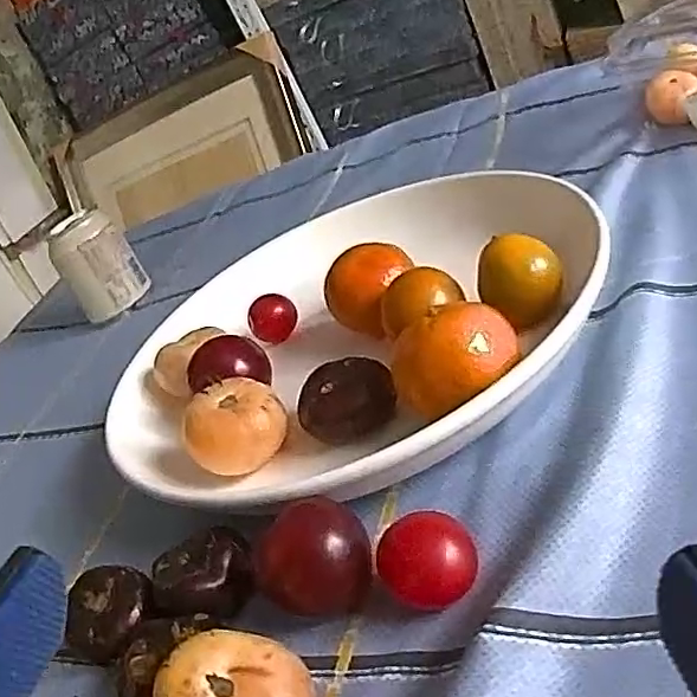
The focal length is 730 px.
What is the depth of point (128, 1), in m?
1.544
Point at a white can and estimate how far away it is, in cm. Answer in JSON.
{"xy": [90, 253], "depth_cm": 57.7}
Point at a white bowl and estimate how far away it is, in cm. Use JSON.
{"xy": [439, 221], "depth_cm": 42.8}
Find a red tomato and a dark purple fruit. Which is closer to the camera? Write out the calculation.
Red tomato: at (426, 553), depth ≈ 21.7 cm
Dark purple fruit: at (347, 398), depth ≈ 29.6 cm
Compare the depths: 21.7 < 29.6
Closer to the camera: red tomato
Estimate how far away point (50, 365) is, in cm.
58.1
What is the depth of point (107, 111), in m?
1.727
